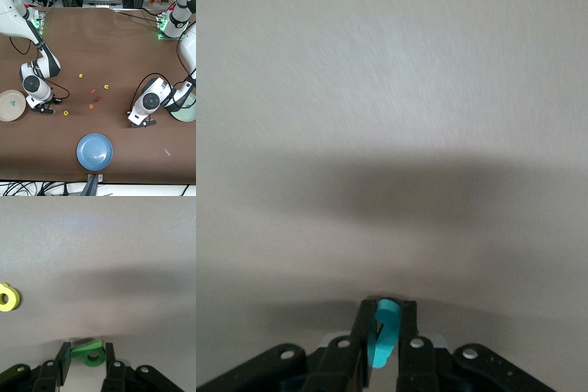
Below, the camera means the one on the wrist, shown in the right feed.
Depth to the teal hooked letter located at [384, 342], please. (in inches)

5.9 in

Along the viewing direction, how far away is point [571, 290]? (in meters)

0.154 m

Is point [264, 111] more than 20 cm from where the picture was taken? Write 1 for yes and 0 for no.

0

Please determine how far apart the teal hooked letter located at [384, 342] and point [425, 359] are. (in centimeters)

4.8 cm

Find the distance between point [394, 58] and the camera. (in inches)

5.5 in

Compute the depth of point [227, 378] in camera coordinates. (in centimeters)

9.9 cm

